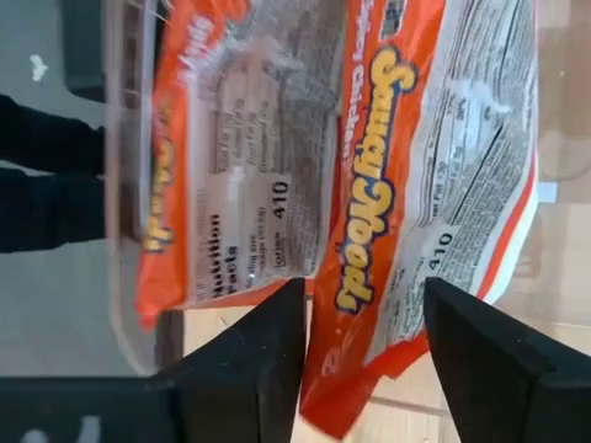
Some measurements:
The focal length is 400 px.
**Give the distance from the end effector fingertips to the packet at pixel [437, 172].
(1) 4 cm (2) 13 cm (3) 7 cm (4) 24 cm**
(1) 4 cm

